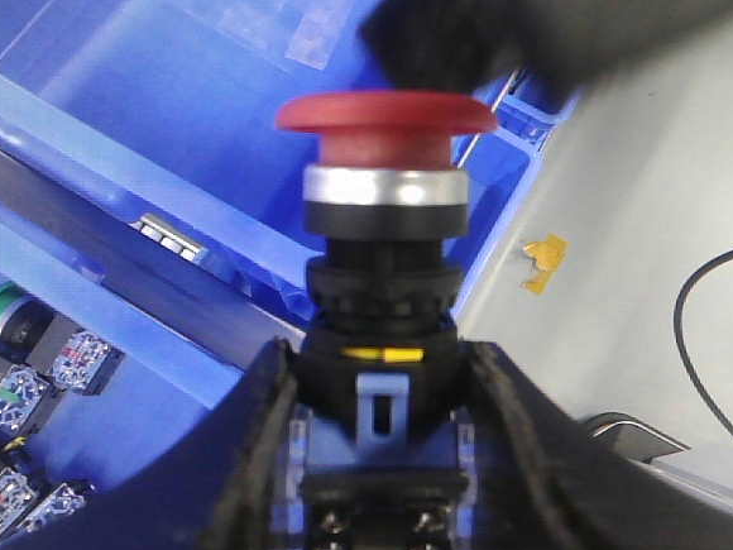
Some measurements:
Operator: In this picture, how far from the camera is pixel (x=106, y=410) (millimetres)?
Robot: 378 millimetres
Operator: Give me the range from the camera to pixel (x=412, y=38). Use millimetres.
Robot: 119 millimetres
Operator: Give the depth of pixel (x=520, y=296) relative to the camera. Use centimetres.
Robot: 119.8 centimetres
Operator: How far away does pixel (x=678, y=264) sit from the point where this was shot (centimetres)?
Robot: 119.7 centimetres
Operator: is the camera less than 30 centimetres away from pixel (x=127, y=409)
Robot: no
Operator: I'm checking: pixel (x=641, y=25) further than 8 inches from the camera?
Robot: no
